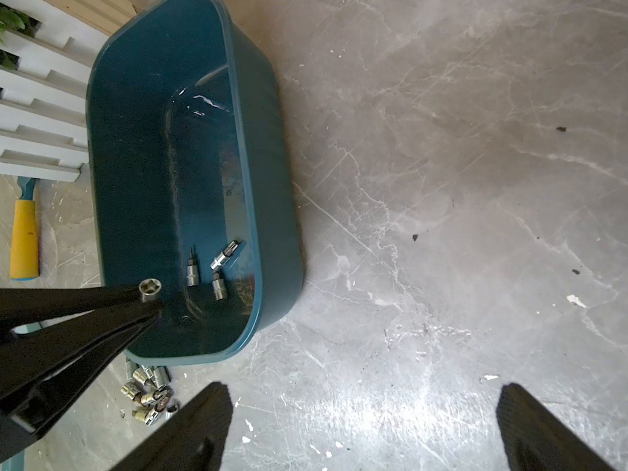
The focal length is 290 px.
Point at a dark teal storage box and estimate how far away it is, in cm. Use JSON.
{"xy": [189, 156], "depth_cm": 28.9}
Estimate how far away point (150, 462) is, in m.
0.066
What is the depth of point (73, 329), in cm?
14.5
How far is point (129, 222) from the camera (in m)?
0.258
